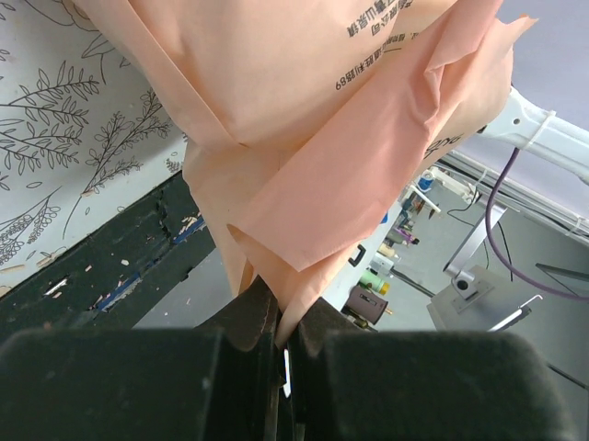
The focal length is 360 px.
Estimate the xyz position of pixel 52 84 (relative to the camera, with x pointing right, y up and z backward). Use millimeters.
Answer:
(-83, 49, -126)

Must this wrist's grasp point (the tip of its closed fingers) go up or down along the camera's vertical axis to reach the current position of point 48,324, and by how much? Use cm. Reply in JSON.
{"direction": "down", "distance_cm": 3.8}

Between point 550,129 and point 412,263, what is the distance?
9.309 feet

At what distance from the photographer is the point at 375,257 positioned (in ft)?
9.65

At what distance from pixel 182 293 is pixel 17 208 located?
204 mm

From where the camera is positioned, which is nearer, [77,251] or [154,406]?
[154,406]

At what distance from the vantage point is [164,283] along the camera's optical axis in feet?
0.94

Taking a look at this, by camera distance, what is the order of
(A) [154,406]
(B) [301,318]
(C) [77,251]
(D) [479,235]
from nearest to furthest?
(A) [154,406] < (B) [301,318] < (C) [77,251] < (D) [479,235]

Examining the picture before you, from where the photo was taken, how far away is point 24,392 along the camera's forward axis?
3.0 centimetres

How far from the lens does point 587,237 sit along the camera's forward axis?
0.70 meters

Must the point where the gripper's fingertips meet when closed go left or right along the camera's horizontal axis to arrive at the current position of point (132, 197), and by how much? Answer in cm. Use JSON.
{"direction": "left", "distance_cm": 8.3}

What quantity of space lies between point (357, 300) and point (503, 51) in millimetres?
2603

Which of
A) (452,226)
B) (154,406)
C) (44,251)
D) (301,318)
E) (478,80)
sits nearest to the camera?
(154,406)

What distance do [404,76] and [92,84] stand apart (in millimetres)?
117

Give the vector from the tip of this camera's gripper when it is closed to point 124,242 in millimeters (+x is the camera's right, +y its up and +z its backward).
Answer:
(-97, 7, -68)

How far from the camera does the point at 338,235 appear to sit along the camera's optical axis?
9.2cm

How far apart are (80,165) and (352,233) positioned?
4.99 inches

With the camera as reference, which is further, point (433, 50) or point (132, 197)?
point (132, 197)

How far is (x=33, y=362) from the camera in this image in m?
0.03

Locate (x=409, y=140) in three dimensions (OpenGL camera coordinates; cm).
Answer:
(3.2, 2.2, -9.6)

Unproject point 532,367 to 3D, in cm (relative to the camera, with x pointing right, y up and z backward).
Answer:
(2.2, -1.3, -3.2)

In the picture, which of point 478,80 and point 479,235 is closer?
point 478,80

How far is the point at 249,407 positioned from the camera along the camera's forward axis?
0.06m

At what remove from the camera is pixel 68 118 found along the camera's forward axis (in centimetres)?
13.8

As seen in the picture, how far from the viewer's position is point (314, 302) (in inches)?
3.75

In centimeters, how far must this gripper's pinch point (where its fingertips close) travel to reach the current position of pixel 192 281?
21.1

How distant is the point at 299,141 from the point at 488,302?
0.79 m
